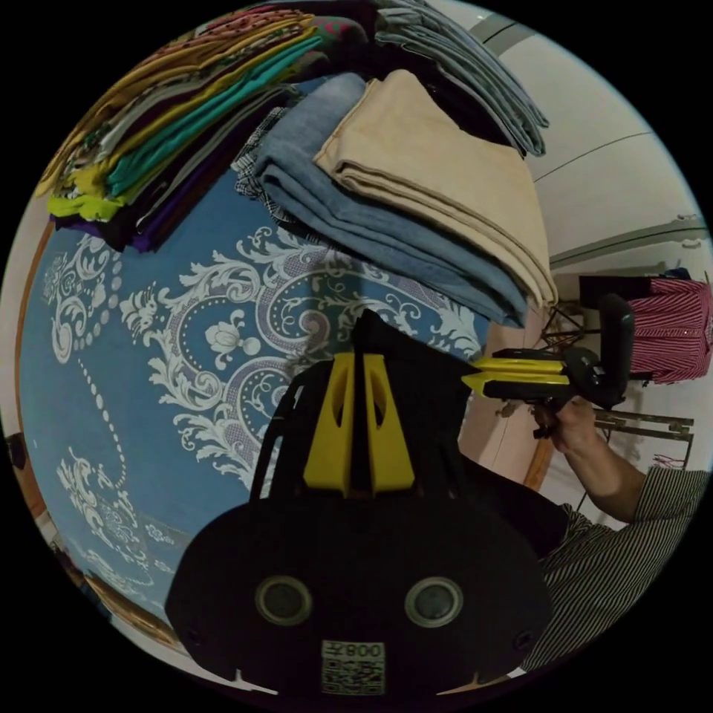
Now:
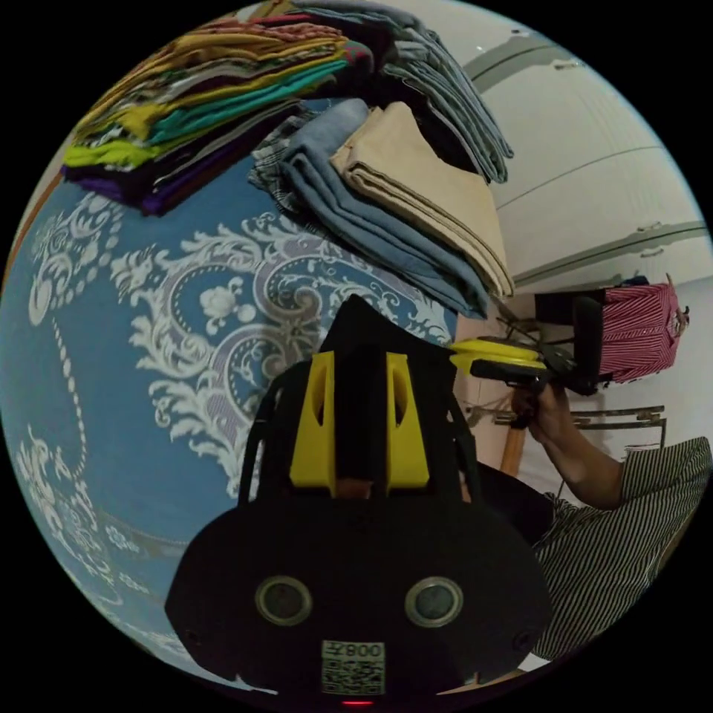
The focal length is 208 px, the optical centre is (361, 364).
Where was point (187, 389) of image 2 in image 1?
[206, 421]
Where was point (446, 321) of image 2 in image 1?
[476, 329]
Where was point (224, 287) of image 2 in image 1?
[227, 321]
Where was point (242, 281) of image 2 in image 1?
[244, 313]
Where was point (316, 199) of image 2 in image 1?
[305, 213]
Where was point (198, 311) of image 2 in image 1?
[206, 348]
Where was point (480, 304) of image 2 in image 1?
[517, 313]
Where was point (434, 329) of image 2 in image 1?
[461, 341]
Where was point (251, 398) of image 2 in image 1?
[263, 426]
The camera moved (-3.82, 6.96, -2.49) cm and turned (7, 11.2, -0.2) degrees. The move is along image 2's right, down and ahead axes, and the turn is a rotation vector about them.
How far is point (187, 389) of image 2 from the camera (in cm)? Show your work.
Match in image 1: (206, 421)
Lens distortion: too large to triangulate
Estimated depth: about 19.7 cm
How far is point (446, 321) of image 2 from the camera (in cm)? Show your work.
Match in image 1: (476, 329)
Lens distortion: too large to triangulate
Estimated depth: about 40.4 cm
